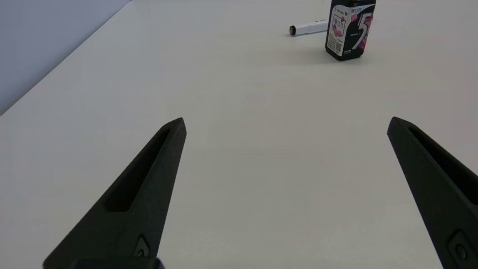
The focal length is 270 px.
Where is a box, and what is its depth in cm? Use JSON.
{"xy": [352, 0], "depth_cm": 31.0}
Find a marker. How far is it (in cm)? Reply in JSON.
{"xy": [317, 26], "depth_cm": 42.7}
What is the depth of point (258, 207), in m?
0.198
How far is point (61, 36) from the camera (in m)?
0.371
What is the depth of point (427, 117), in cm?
27.3
